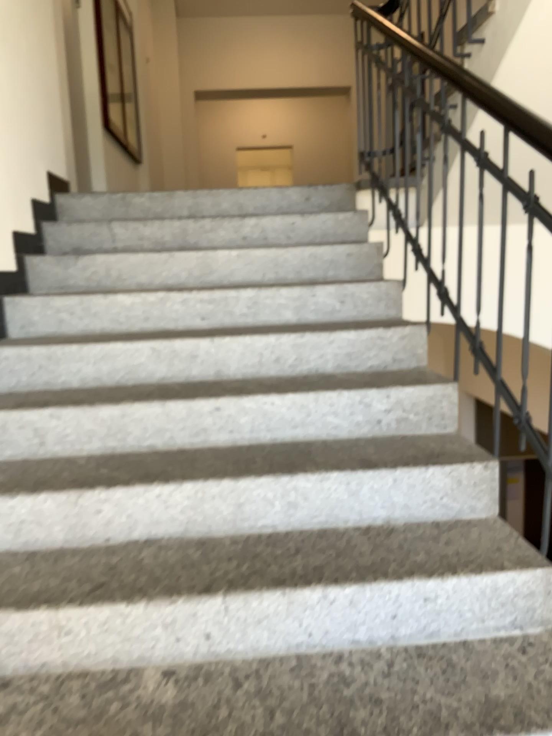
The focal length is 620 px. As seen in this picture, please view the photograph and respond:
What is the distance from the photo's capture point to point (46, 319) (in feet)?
6.72

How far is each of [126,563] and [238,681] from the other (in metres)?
0.40

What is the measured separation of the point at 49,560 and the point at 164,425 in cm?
51

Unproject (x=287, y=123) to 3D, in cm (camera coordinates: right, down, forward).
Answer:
(6, -105, 274)

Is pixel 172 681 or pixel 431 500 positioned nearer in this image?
pixel 172 681

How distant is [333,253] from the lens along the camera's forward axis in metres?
2.37

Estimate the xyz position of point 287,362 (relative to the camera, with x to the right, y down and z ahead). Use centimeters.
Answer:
(4, 1, 188)

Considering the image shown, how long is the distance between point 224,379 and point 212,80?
6.60 ft

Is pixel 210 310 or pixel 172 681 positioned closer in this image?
pixel 172 681

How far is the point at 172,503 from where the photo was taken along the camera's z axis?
161 centimetres

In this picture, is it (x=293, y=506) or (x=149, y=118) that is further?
(x=149, y=118)

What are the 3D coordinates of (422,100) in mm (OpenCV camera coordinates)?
(552, -968, 2309)

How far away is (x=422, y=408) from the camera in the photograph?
1.93 m

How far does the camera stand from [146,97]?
2873 millimetres

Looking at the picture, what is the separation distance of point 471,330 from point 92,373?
0.92 meters

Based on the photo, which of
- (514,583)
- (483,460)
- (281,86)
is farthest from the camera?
(281,86)

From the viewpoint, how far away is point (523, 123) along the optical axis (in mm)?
1676

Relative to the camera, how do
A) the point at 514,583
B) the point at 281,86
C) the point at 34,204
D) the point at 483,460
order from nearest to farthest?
the point at 514,583, the point at 483,460, the point at 34,204, the point at 281,86

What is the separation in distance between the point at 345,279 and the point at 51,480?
1.22m

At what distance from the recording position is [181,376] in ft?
5.16

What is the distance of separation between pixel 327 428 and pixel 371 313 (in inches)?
16.7

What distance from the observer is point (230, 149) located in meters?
2.52

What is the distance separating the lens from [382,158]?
8.95 feet
